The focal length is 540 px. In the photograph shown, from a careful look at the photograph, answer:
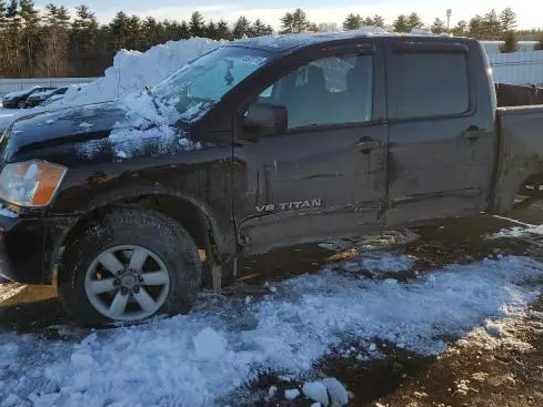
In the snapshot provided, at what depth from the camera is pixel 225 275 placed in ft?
15.0

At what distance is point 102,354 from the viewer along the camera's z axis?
3306 mm

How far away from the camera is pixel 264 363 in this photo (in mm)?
3249

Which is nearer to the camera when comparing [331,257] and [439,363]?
[439,363]

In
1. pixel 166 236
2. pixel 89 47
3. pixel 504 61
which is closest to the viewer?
pixel 166 236

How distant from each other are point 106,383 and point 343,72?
8.76 feet

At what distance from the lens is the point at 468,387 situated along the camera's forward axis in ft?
10.0

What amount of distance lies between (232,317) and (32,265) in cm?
132

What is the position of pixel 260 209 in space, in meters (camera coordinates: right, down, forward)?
(-0.08, 0.04, 3.82)

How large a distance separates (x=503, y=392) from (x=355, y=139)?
193cm

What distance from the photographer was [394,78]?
13.8 ft

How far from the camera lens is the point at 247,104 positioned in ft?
12.2

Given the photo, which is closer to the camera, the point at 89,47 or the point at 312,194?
the point at 312,194

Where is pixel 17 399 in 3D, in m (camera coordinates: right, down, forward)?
(-1.32, 1.02, 2.92)

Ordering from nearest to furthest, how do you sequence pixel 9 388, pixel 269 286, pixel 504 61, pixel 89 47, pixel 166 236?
pixel 9 388 → pixel 166 236 → pixel 269 286 → pixel 504 61 → pixel 89 47

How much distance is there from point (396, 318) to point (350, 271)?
0.91 metres

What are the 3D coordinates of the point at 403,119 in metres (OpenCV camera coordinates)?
(1.04, -0.66, 4.20)

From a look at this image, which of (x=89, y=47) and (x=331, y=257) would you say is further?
(x=89, y=47)

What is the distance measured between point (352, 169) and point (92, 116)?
195 centimetres

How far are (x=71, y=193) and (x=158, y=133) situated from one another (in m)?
0.67

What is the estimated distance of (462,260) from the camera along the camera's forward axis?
16.3 ft

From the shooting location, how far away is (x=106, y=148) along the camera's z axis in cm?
347

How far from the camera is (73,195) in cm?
340
